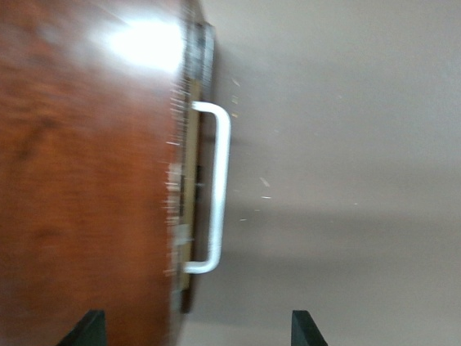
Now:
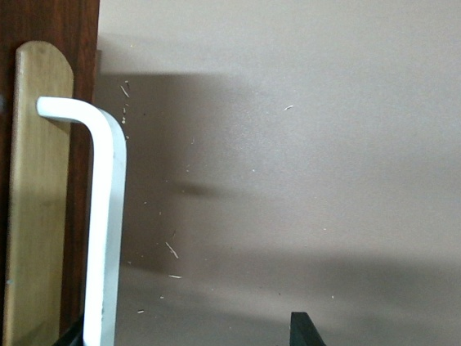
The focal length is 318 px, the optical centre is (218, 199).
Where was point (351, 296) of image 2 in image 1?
[365, 202]
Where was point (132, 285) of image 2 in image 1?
[237, 204]
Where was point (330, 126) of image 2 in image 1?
[361, 108]
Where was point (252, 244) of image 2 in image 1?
[313, 176]
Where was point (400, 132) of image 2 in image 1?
[397, 113]
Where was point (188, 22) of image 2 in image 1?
[280, 38]
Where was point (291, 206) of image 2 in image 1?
[336, 154]
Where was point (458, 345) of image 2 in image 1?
[414, 223]
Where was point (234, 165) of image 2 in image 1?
[304, 130]
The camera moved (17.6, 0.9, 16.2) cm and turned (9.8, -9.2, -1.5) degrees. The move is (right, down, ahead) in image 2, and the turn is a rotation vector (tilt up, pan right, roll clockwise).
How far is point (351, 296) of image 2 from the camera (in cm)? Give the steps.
Match in image 1: (365, 202)
Lens distortion: small
With the camera's turn undone = (365, 202) rotated by (-9.8, 9.2, 1.5) degrees = (435, 265)
Shift in x = 435 − 351 = 84 px
Pixels from centre = 435 − 218 = 217 px
Depth = (focal length × move right − pixels from centre × move ahead) ÷ shift = (318 × 17.6 − 217 × 16.2) ÷ 84 = (5596.8 − 3515.4) ÷ 84 = 2081.4 ÷ 84 = 24.8 cm
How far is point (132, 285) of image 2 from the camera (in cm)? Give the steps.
Match in image 1: (237, 204)
Lens distortion: small
With the camera's turn undone = (237, 204) rotated by (-9.8, 9.2, 1.5) degrees = (289, 261)
Shift in x = 289 − 132 = 157 px
Pixels from centre = 289 − 218 = 71 px
Depth = (focal length × move right − pixels from centre × move ahead) ÷ shift = (318 × 17.6 − 71 × 16.2) ÷ 157 = (5596.8 − 1150.2) ÷ 157 = 4446.6 ÷ 157 = 28.3 cm
